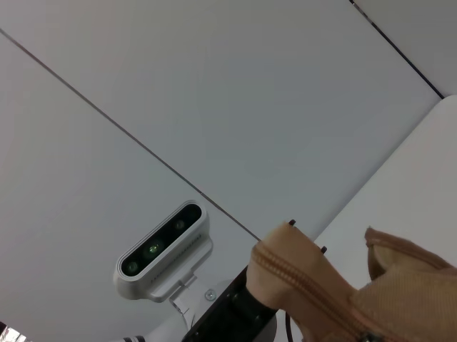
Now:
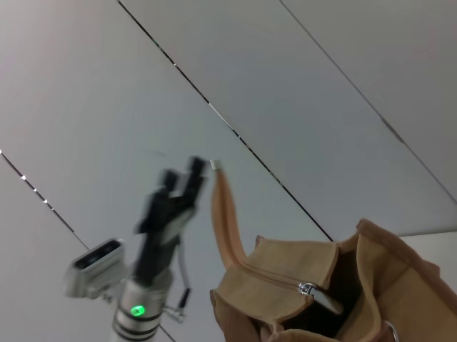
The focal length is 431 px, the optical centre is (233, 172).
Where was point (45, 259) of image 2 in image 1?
[81, 152]
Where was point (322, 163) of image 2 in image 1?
out of view
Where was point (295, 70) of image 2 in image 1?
out of view
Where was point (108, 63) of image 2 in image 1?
out of view
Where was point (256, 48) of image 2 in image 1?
out of view
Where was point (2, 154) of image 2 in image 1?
out of view
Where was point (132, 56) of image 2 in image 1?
out of view
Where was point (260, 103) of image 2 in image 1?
out of view
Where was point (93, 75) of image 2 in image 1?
out of view
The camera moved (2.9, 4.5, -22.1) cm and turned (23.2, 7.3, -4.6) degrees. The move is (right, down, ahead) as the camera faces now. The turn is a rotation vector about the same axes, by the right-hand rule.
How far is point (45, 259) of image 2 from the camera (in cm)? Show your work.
Match in image 1: (81, 152)
Lens distortion: small
Corrected for the turn = (81, 152) rotated by (-23.2, -7.3, 4.6) degrees = (-2, 321)
Parallax in y = 321 - 259 = 62 px
Pixels from centre = 321 - 172 = 149 px
Depth = (focal length × move down - pixels from centre × move ahead) / parallax = (431 × 4.5 - 149 × (-22.1)) / 62 = (1939.5 - (-3292.9)) / 62 = 5232.4 / 62 = 84.4 cm
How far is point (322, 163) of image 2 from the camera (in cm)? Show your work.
Match in image 1: out of view, so can't triangulate
Depth by eye ≈ 87.2 cm
